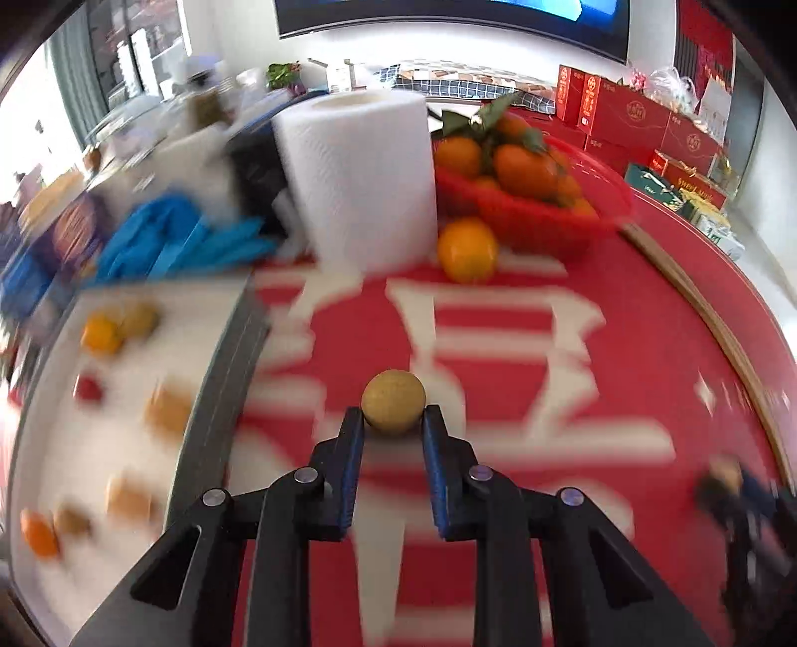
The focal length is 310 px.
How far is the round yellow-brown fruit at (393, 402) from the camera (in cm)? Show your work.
Real size: about 2.6 cm
Opposite edges: (379, 373), (408, 432)
Apparent size = sqrt((408 - 379)^2 + (432 - 373)^2) = 66 px
Distance = focal length * real size / apparent size = 310 * 2.6 / 66 = 12.2 cm
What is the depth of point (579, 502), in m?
0.06
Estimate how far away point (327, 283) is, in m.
0.18
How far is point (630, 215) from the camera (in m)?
0.14
